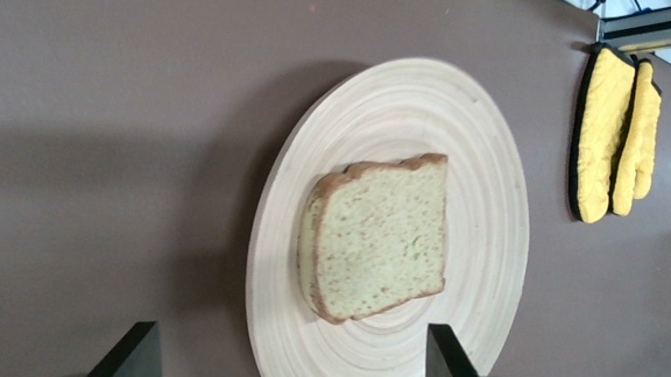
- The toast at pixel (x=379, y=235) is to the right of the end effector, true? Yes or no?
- yes
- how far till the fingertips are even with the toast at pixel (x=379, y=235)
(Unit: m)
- 0.161 meters
